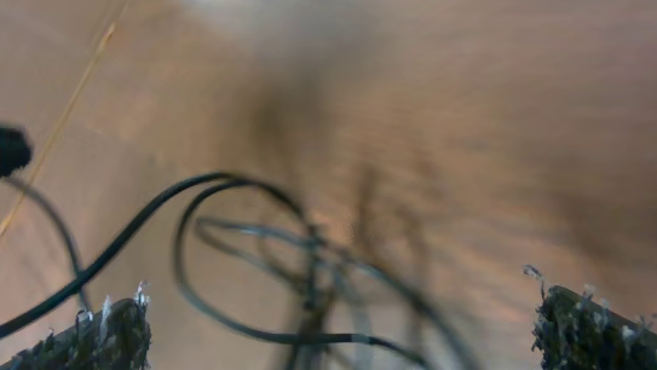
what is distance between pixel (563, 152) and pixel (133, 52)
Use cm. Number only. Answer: 72.0
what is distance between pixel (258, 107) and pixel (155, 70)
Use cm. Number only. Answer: 29.9
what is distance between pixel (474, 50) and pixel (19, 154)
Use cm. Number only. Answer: 29.3
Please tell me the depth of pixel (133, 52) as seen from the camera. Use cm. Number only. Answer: 70.3
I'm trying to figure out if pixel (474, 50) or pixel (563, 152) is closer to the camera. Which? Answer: pixel (563, 152)
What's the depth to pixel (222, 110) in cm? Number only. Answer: 43.9
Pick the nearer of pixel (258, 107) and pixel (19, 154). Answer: pixel (19, 154)
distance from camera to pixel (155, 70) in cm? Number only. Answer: 60.3
